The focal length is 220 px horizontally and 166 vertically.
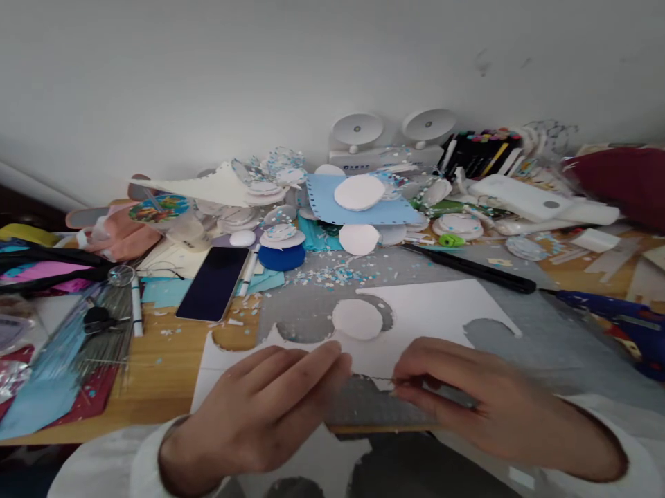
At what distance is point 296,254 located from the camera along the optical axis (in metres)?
0.391

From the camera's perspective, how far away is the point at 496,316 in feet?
1.071

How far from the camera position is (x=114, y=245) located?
0.348 m

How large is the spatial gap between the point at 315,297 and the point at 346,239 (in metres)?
0.139

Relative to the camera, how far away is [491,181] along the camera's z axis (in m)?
0.457

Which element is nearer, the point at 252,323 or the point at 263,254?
the point at 252,323

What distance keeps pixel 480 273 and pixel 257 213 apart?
1.333ft

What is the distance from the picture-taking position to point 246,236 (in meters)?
0.402

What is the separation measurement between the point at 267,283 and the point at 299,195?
0.233m

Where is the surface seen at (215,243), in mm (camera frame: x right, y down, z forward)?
(-221, -14, 391)

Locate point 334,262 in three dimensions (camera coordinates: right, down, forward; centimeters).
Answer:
(0.2, 3.0, 38.8)

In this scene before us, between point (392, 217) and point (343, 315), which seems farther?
point (392, 217)

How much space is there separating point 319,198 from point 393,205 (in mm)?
133

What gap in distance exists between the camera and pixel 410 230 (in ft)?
1.420

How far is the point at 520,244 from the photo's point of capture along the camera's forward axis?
39.9 centimetres

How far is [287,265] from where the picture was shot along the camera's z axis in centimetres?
37.5

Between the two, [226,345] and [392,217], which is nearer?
[226,345]

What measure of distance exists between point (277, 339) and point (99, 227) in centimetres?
46.3

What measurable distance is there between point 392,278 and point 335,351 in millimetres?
239

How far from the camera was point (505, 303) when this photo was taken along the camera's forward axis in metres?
0.344

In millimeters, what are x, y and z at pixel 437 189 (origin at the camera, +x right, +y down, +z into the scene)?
(189, -145, 428)
